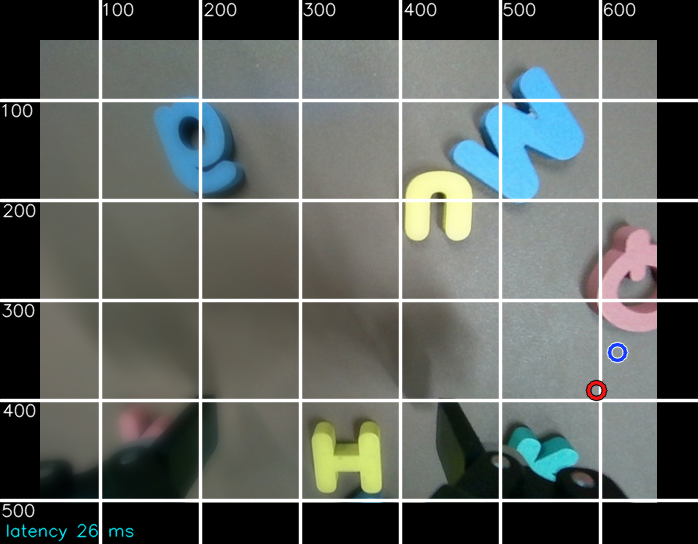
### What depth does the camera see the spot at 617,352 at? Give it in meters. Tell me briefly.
0.148 m.

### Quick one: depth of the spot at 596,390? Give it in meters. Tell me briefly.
I'd estimate 0.153 m.

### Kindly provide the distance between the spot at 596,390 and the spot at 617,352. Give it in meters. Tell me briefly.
approx 0.018 m

